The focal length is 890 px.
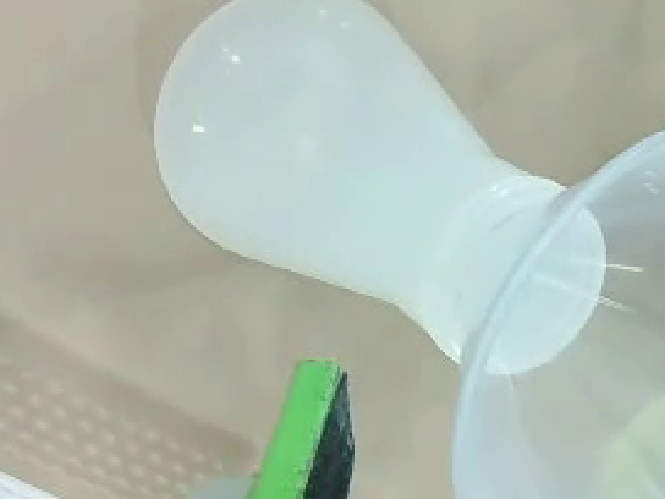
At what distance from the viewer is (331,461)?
13.4cm

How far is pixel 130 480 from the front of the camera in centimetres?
36.7

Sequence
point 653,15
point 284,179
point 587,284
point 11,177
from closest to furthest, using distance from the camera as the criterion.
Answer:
point 587,284
point 11,177
point 284,179
point 653,15

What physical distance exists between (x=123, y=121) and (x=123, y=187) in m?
0.025

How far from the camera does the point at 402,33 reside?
0.345 m

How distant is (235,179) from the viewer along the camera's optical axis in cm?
33.9

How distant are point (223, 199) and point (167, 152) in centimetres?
2.9

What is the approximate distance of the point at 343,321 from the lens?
0.383m

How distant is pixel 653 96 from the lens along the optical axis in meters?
0.409

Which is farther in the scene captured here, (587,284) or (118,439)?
(118,439)

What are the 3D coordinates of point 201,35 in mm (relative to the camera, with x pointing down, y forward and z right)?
(-77, 315, -49)

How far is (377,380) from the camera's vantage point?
0.401m

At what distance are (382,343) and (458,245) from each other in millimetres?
207

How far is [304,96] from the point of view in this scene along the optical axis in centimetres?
33.7

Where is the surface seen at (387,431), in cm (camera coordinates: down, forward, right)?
(8.7, 41.5, 2.4)

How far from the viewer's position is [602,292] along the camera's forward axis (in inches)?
7.93

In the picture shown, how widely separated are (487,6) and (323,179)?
0.101 metres

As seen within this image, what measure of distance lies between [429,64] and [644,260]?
18.3cm

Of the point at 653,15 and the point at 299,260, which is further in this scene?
the point at 653,15

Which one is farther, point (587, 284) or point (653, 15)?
point (653, 15)

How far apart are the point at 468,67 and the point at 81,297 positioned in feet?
0.600

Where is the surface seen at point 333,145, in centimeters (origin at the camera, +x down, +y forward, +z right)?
(-4.0, 34.4, 0.0)

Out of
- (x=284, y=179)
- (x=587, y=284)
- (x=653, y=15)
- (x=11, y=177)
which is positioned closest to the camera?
(x=587, y=284)
